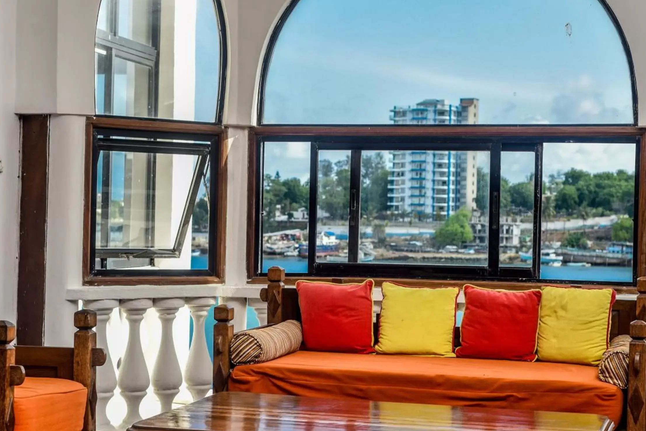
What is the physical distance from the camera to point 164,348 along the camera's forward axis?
572 centimetres

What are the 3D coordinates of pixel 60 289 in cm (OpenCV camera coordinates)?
(-147, 42, 538)

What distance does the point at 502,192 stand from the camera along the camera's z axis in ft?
19.0

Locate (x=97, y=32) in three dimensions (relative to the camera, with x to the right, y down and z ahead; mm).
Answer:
(-1293, -1052, 5510)

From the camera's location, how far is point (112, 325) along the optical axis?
19.3ft

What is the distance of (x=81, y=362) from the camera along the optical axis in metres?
4.27

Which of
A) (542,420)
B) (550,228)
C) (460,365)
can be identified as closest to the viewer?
(542,420)

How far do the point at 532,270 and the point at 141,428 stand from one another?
9.82ft

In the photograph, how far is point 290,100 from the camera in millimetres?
6077

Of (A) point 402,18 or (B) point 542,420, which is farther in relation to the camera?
(A) point 402,18

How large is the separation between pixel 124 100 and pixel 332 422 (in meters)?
2.79

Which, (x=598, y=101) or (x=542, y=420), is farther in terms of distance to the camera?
(x=598, y=101)

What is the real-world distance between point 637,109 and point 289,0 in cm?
223

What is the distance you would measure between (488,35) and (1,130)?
2.90 meters

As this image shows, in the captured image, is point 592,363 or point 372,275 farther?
point 372,275

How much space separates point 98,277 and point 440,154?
219cm

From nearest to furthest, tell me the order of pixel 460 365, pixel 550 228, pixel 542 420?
pixel 542 420, pixel 460 365, pixel 550 228

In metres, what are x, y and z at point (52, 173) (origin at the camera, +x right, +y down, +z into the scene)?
(-1.52, -0.24, 5.41)

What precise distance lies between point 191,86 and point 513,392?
278cm

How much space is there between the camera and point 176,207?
5891mm

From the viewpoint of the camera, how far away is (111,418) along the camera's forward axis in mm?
5742

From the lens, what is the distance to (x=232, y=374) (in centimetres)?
487

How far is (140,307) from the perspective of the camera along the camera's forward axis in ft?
18.4
